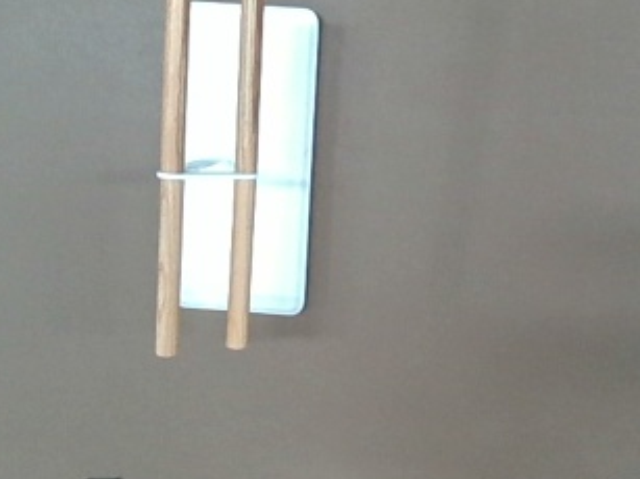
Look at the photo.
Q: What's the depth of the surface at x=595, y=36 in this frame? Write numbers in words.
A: sixty-one centimetres
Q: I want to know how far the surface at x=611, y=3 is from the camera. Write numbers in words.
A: sixty centimetres
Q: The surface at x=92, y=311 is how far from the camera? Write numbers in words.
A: sixty-nine centimetres
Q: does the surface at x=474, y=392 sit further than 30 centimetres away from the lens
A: yes
